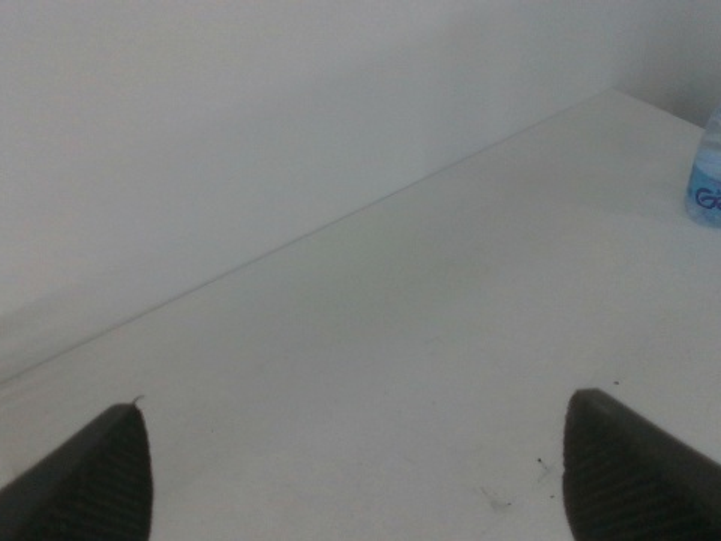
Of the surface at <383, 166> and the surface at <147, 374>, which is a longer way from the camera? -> the surface at <383, 166>
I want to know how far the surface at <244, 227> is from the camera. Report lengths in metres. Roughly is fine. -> 0.71 m
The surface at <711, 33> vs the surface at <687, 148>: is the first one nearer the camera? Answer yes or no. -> no
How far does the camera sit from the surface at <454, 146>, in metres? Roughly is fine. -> 0.81 m
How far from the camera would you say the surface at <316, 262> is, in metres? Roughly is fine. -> 0.72 m
